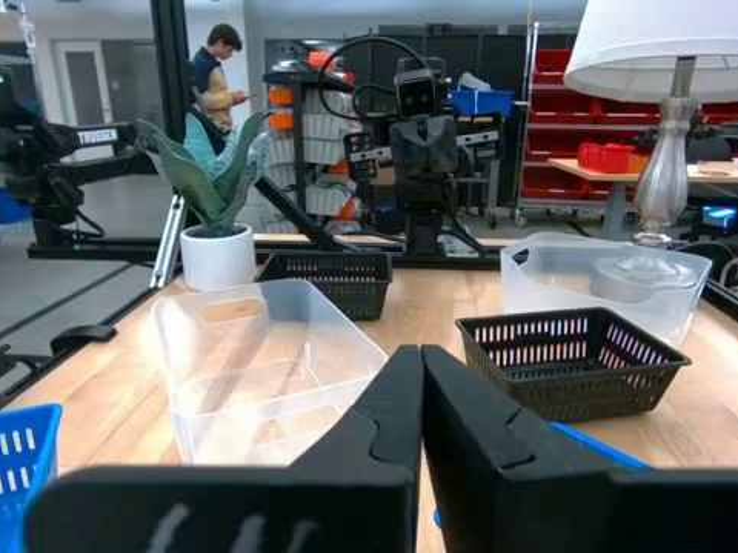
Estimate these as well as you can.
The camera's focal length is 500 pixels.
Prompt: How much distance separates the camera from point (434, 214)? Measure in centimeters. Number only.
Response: 74.0

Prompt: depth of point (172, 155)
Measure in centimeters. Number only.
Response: 58.8

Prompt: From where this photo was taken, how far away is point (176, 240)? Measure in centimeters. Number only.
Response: 71.4

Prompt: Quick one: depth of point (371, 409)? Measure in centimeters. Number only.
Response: 7.3

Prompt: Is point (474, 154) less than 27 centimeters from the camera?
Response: No.

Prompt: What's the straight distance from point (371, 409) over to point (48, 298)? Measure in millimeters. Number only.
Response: 3052

